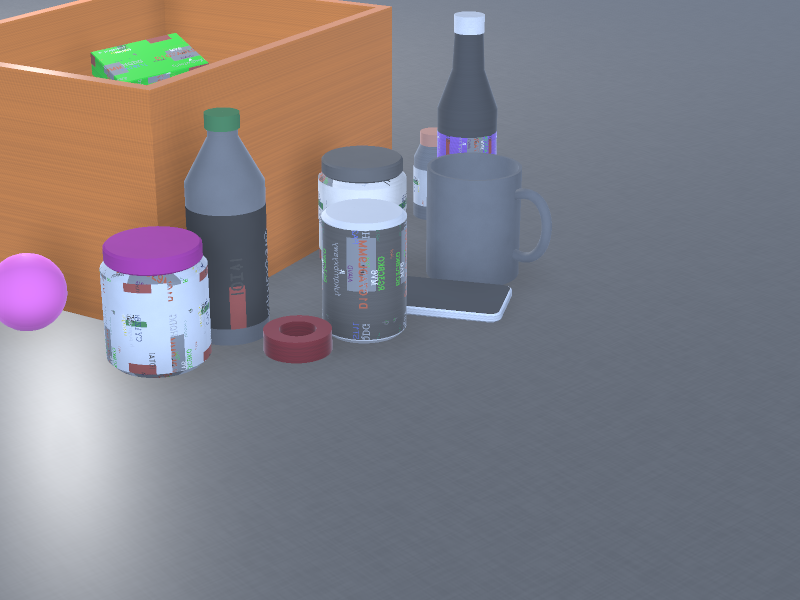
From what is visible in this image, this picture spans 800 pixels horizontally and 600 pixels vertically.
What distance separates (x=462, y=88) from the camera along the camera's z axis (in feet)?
4.753

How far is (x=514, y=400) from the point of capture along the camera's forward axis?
118.0cm

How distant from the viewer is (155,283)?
3.865 ft

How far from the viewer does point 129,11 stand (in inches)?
63.44

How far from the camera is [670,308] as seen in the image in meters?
1.356

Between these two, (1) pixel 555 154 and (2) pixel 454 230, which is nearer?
(2) pixel 454 230

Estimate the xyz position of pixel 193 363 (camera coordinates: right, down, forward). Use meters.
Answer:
(-0.170, 0.052, 1.220)

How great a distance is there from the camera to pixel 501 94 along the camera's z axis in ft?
6.784

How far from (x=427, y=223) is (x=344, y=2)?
0.288 metres

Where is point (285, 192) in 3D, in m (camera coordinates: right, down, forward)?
(-0.110, -0.103, 1.420)

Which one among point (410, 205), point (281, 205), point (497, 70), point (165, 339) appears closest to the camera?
point (165, 339)

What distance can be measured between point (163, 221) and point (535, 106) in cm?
86.5

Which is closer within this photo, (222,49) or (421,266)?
(421,266)

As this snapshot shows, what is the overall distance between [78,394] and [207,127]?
0.243 m

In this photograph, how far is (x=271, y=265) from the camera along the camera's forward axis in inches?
56.05

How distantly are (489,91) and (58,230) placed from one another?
1.451ft

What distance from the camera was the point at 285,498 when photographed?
1.036 meters
